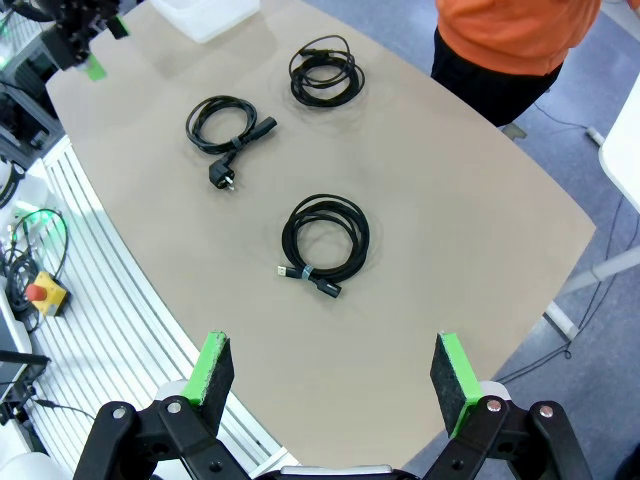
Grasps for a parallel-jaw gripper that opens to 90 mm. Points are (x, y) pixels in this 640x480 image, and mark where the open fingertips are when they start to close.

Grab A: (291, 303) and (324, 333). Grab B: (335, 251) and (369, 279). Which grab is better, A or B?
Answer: B

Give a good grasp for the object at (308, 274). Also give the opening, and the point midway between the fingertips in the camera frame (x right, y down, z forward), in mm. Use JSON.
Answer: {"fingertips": [[342, 239], [374, 231]], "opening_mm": 49, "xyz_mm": [53, -18, 523]}

